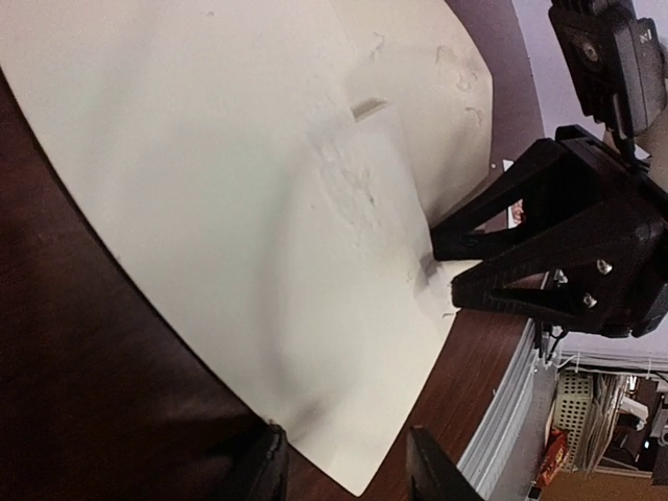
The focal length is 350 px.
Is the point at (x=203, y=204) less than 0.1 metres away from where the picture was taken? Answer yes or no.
yes
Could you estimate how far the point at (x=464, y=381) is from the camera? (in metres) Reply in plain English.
From where the picture was taken, the point at (x=464, y=381) is about 0.207 metres away.
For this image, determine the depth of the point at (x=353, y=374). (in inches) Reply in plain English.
From where the picture was taken, the point at (x=353, y=374) is about 4.7 inches away.
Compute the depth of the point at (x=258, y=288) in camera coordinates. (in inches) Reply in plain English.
The z-distance from the camera to the point at (x=258, y=288) is 3.5 inches.
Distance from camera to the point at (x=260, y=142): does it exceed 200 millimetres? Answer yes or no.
no
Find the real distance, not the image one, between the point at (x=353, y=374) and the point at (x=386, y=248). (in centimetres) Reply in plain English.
As the crow flies, the point at (x=353, y=374) to the point at (x=386, y=248) is 4.9 centimetres.
